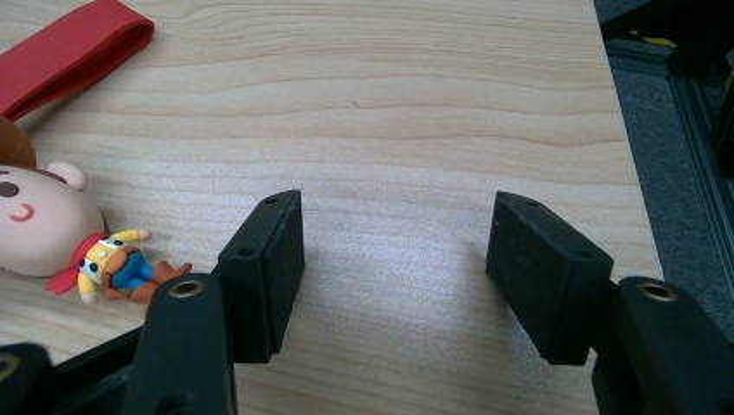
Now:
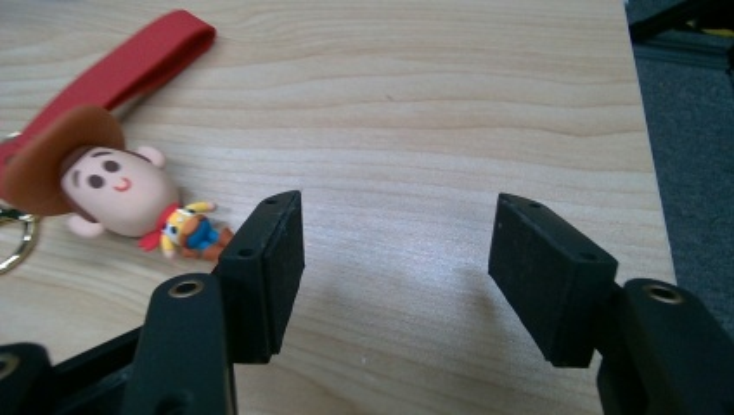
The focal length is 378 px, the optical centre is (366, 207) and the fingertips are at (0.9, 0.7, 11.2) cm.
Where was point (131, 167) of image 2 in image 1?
[37, 190]
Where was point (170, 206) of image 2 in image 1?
[90, 237]
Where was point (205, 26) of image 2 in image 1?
[141, 19]
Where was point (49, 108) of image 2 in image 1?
out of view
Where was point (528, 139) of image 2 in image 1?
[508, 149]
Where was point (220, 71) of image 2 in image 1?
[159, 72]
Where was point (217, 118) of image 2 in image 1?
[154, 126]
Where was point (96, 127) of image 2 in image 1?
out of view
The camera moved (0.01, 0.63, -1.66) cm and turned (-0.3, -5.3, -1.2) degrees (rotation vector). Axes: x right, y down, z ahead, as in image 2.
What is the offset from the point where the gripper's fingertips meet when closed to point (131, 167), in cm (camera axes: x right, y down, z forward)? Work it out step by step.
Match in image 1: (37, 190)
Lens distortion: small
Corrected for the turn = (37, 190) rotated by (0.3, 5.3, 1.2) degrees = (94, 183)
Shift in x = 94 - 131 = -37 px
Pixels from centre = 94 - 366 = -272 px
Depth = (focal length · move right - pixels from centre · move ahead) / shift = (378 · 0.01 - (-272) · (-1.66)) / (-37) = (3.78 - 451.52) / (-37) = -447.74 / (-37) = 12.1 cm
Right of the camera = (x - centre x) · depth / focal length = (131 - 366) · 12.1 / 378 = -7.5 cm
Down from the camera = (y - centre y) · depth / focal length = (167 - 207) · 12.1 / 378 = -1.3 cm
From the fingertips = (right, down, depth) - fingertips = (-7.5, -1.3, 12.1) - (0.9, 0.7, 11.2) = (-8.4, -2.0, 0.9) cm
Is that point where the fingertips would close? no
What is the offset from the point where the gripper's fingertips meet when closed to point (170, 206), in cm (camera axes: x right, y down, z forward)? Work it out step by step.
Match in image 1: (90, 237)
Lens distortion: small
Corrected for the turn = (90, 237) rotated by (0.3, 5.3, 1.2) degrees = (140, 228)
Shift in x = 140 - 170 = -30 px
Pixels from centre = 140 - 366 = -226 px
Depth = (focal length · move right - pixels from centre · move ahead) / shift = (378 · 0.01 - (-226) · (-1.66)) / (-30) = (3.78 - 375.16) / (-30) = -371.38 / (-30) = 12.4 cm
Right of the camera = (x - centre x) · depth / focal length = (170 - 366) · 12.4 / 378 = -6.4 cm
Down from the camera = (y - centre y) · depth / focal length = (206 - 207) · 12.4 / 378 = 0.0 cm
From the fingertips = (right, down, depth) - fingertips = (-6.4, 0.0, 12.4) - (0.9, 0.7, 11.2) = (-7.3, -0.7, 1.2) cm
Is that point where the fingertips would close? no
